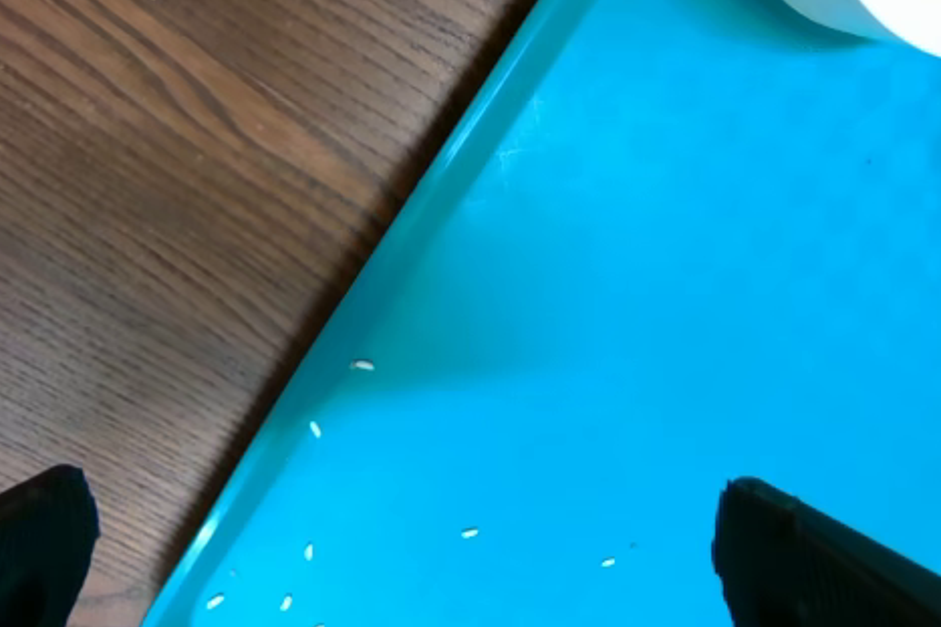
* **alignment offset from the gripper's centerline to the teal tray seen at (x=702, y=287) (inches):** right by 3.8 and down by 1.0
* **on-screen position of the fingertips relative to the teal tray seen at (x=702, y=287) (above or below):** below
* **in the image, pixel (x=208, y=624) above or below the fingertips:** below
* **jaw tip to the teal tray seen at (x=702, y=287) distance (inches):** 6.1
